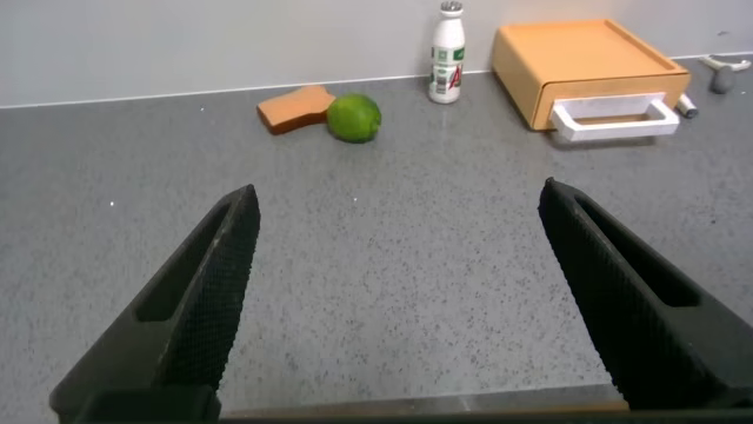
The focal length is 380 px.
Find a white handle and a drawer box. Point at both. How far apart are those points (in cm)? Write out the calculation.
White handle: pixel (571, 110), depth ≈ 51.5 cm
Drawer box: pixel (560, 60), depth ≈ 55.1 cm
Difference across the image ≈ 8.2 cm
Depth difference = 55.1 - 51.5 = 3.6 cm
Total distance = sqrt(difference across the image^2 + depth difference^2) = sqrt(8.2^2 + 3.6^2) = 9.0 cm
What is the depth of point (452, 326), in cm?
34.1
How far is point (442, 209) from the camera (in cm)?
45.0
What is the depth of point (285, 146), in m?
0.559
